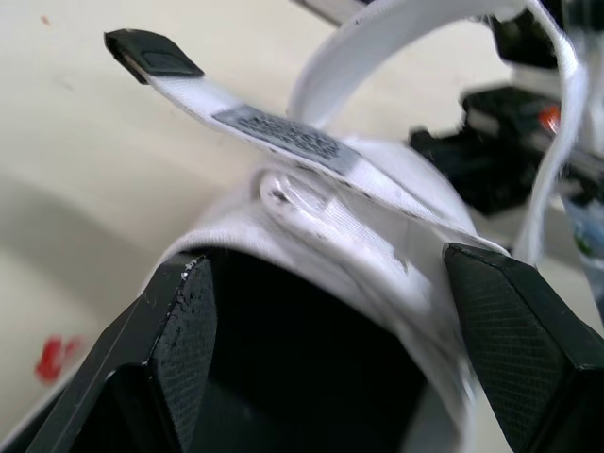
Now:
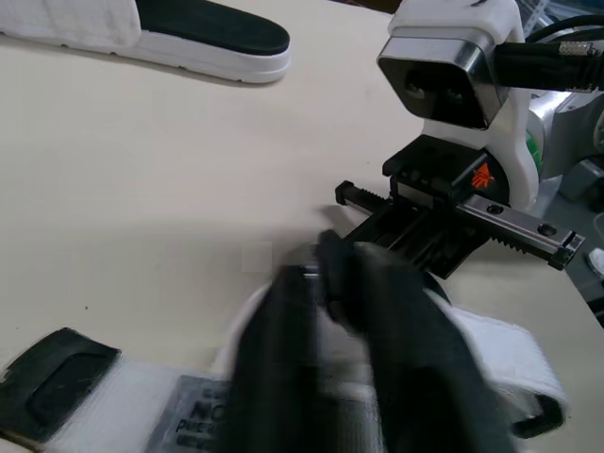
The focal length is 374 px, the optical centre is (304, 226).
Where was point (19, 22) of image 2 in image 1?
out of view
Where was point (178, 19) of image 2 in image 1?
out of view
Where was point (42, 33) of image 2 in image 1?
out of view
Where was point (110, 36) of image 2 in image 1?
out of view
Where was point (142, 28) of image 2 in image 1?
out of view
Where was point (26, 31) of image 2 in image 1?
out of view
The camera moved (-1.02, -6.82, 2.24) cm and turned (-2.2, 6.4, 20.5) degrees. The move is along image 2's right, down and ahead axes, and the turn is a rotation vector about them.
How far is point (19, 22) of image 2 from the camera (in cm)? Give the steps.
Match in image 1: out of view, so can't triangulate
Estimated depth ≈ 25.8 cm
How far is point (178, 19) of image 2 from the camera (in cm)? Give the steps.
Match in image 1: out of view, so can't triangulate
Estimated depth ≈ 28.7 cm
